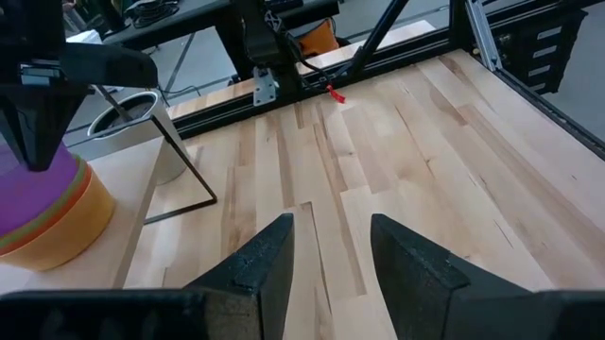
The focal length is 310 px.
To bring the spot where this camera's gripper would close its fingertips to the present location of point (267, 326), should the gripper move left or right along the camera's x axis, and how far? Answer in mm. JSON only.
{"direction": "left", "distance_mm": 18}

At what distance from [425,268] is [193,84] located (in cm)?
318.6

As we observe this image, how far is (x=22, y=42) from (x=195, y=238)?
324mm

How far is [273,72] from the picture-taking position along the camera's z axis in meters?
0.631

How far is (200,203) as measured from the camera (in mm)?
521

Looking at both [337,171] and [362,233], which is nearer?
[362,233]

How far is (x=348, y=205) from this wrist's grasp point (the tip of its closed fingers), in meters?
0.326

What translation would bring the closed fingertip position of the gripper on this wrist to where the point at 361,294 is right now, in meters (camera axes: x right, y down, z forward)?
(0.053, 0.117, 0.233)

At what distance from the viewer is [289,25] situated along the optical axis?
0.918 meters

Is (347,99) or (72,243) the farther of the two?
(347,99)

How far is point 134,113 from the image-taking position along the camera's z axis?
0.548 meters

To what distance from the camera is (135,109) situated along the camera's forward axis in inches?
21.97

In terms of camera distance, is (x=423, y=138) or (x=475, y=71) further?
(x=475, y=71)

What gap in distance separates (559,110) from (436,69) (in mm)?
220

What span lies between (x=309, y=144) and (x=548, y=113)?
0.363m

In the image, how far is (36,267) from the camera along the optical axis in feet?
0.940

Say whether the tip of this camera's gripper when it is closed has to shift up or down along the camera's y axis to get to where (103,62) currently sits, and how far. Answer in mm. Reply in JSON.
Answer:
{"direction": "up", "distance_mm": 93}

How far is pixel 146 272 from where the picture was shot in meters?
0.453

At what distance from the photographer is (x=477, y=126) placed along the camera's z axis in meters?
0.460

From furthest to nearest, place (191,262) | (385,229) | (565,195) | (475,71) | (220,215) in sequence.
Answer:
(475,71) > (220,215) > (191,262) > (565,195) > (385,229)

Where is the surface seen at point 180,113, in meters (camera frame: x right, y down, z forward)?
(-0.311, -0.147, 0.759)

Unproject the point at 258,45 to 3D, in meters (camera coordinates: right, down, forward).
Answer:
(-0.085, -0.233, 0.558)

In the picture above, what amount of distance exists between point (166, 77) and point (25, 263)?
11.227 ft

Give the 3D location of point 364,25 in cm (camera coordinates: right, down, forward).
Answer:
(52.0, -129.1, 267.2)

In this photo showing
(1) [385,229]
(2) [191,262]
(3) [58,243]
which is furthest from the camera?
(2) [191,262]

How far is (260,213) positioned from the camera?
18.39 inches

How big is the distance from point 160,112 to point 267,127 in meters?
0.200
